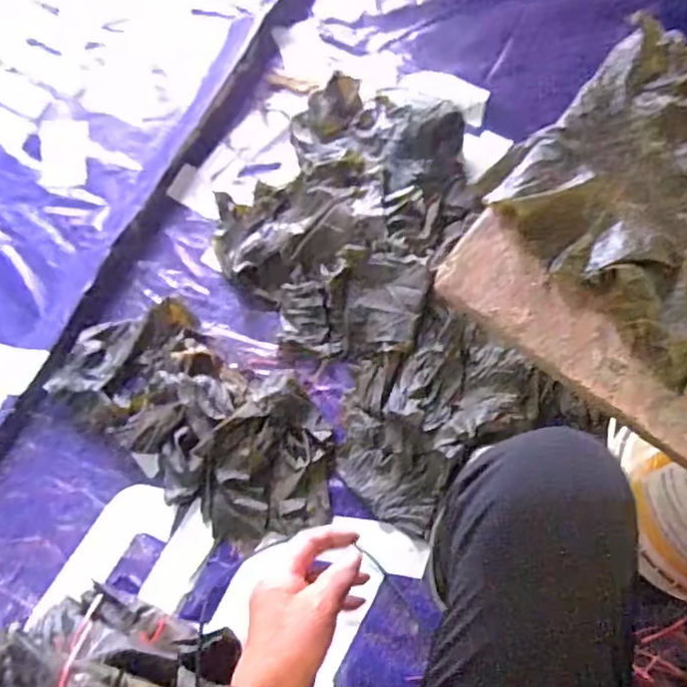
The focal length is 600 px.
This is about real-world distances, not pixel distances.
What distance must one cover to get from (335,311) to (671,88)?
523mm

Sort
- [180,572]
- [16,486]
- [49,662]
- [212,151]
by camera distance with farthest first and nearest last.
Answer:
1. [212,151]
2. [16,486]
3. [180,572]
4. [49,662]

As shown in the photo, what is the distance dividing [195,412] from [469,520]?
58.3 centimetres

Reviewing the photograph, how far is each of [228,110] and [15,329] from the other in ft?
1.521

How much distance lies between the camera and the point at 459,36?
1099 millimetres

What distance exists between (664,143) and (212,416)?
0.630 m

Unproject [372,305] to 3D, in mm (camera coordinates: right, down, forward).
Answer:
(50, -42, 888)

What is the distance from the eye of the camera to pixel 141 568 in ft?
2.694

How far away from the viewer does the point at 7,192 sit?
1.096 metres

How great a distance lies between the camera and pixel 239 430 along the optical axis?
845mm

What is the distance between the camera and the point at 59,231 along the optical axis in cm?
106.1

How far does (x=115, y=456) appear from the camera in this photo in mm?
895

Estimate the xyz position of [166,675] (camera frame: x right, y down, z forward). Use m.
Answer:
(-0.200, 0.383, 0.675)

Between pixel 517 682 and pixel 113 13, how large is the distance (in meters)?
1.229

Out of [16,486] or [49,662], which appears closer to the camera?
[49,662]

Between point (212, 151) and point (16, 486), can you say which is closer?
point (16, 486)

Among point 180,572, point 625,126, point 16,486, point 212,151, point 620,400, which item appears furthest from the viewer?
point 212,151

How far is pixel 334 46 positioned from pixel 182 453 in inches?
26.97

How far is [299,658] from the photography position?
0.374 meters

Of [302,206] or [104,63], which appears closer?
[302,206]

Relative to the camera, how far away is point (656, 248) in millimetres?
429

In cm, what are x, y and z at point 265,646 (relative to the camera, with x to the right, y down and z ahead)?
(-5.0, 19.8, 37.5)

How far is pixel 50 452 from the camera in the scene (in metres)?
0.912
